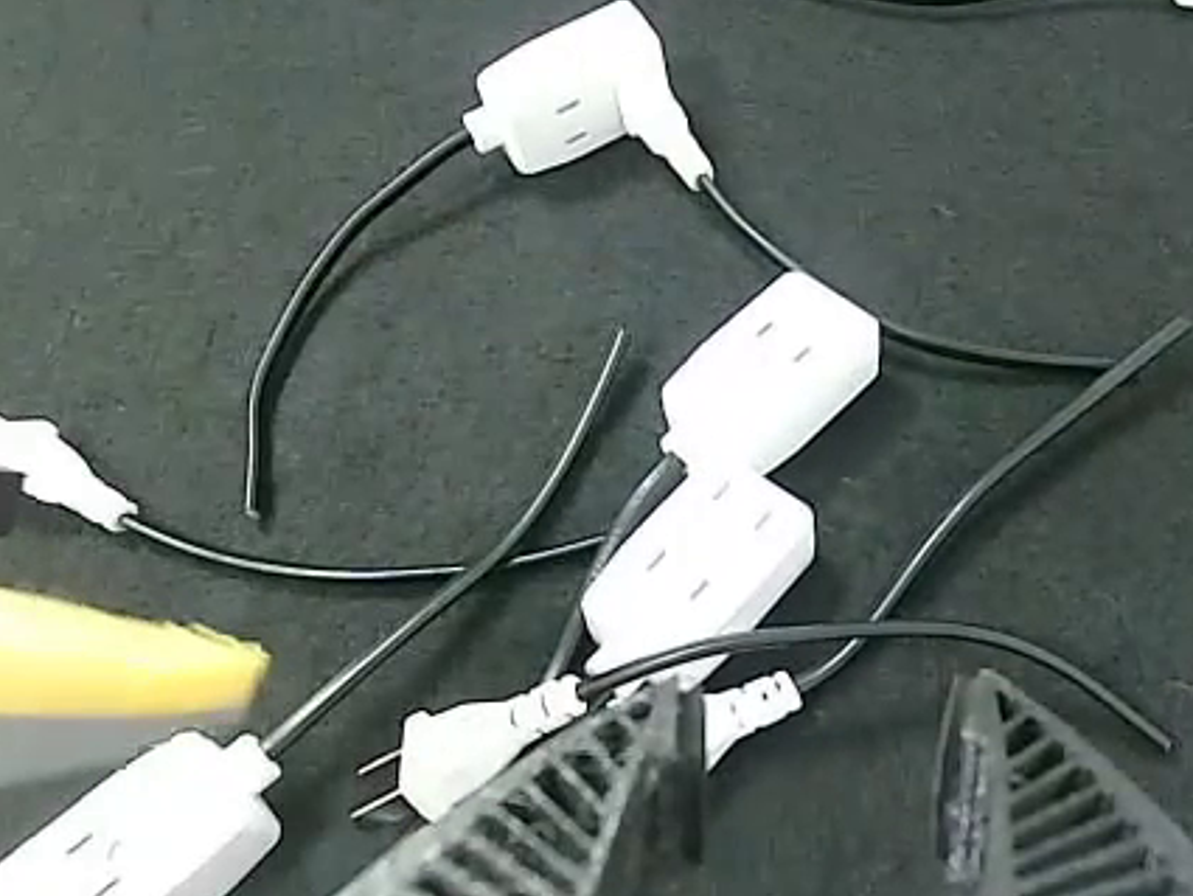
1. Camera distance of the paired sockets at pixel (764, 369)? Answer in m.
About 0.290 m from the camera.
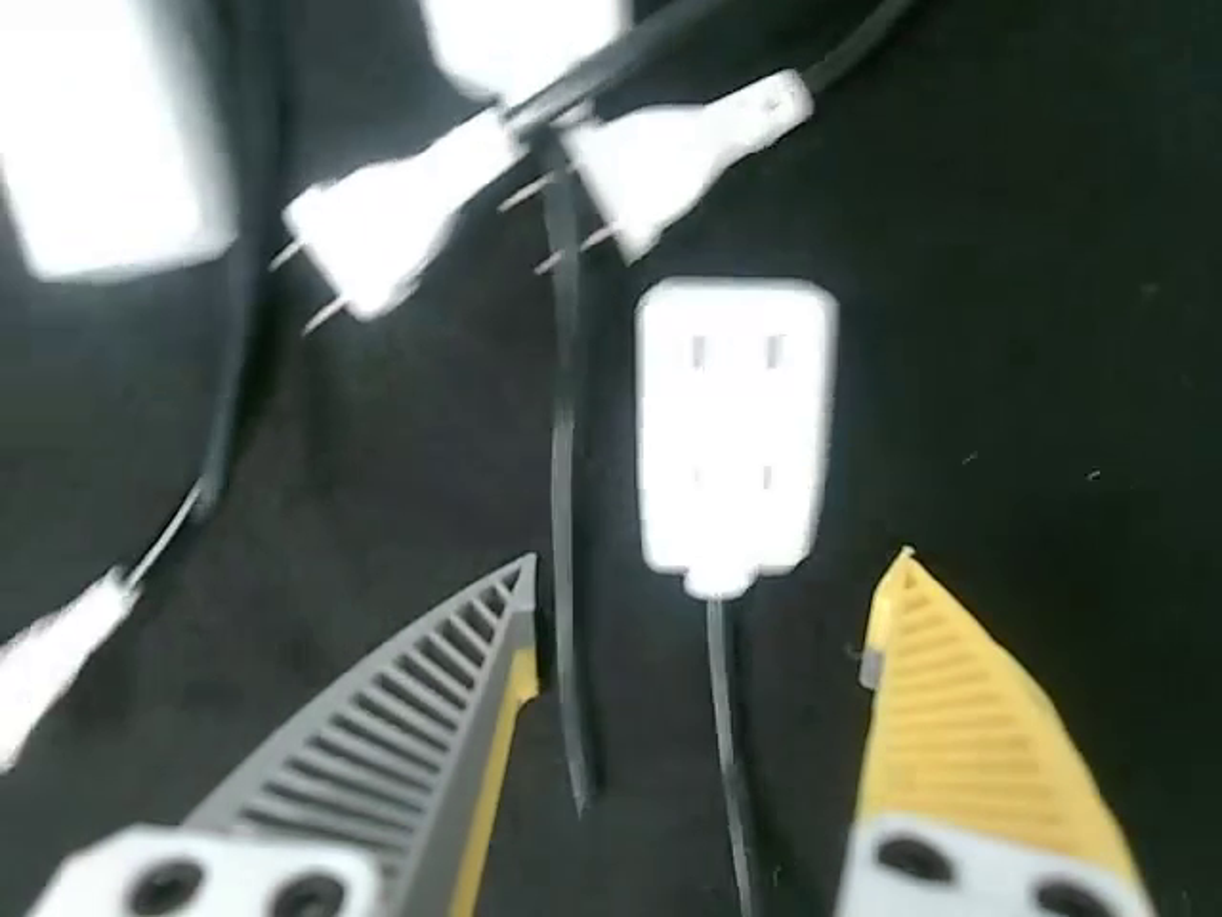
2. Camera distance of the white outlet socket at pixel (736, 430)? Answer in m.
About 0.157 m from the camera.
